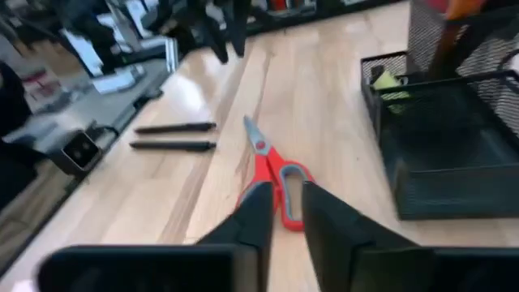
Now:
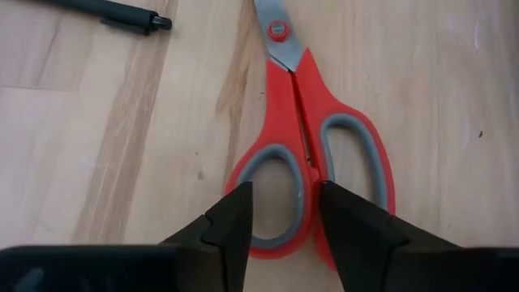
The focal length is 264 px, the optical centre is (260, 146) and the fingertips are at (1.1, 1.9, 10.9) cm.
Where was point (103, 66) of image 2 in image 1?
[184, 166]
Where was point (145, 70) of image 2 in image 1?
[202, 164]
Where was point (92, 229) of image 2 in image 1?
[169, 232]
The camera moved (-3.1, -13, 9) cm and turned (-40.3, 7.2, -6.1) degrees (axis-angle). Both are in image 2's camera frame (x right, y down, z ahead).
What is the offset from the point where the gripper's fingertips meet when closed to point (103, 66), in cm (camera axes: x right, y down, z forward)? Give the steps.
Match in image 1: (184, 166)
Lens distortion: small
Corrected for the turn = (184, 166) rotated by (40.3, -7.2, 6.1) degrees = (130, -65)
Disparity in y = -65 − 66 = -131 px
Pixels from centre = -65 − 146 = -211 px
Depth = (focal length × move down − pixels from centre × move ahead) / disparity = (264 × (-13) − (-211) × 9) / (-131) = (-3432 − (-1899)) / (-131) = -1533 / (-131) = 11.7 cm
Right of the camera ≈ -7.1 cm
Down from the camera ≈ -3.6 cm
Offset = (right, down, depth) − fingertips = (-7.1, -3.6, 11.7) − (1.1, 1.9, 10.9) = (-8.2, -5.5, 0.8) cm
Would closing now pinch that exact spot? no
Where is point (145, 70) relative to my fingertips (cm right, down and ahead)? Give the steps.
Match in image 1: (202, 164)
Lens distortion: small
Corrected for the turn = (202, 164) rotated by (40.3, -7.2, 6.1) degrees = (155, -64)
Disparity in y = -64 − 70 = -134 px
Pixels from centre = -64 − 146 = -210 px
Depth = (focal length × move down − pixels from centre × move ahead) / disparity = (264 × (-13) − (-210) × 9) / (-134) = (-3432 − (-1890)) / (-134) = -1542 / (-134) = 11.5 cm
Right of the camera = (x − centre x) × depth / focal length = (145 − 260) × 11.5 / 264 = -5.0 cm
Down from the camera = (y − centre y) × depth / focal length = (70 − 146) × 11.5 / 264 = -3.3 cm
Offset = (right, down, depth) − fingertips = (-5.0, -3.3, 11.5) − (1.1, 1.9, 10.9) = (-6.1, -5.2, 0.6) cm
Would closing now pinch that exact spot? no
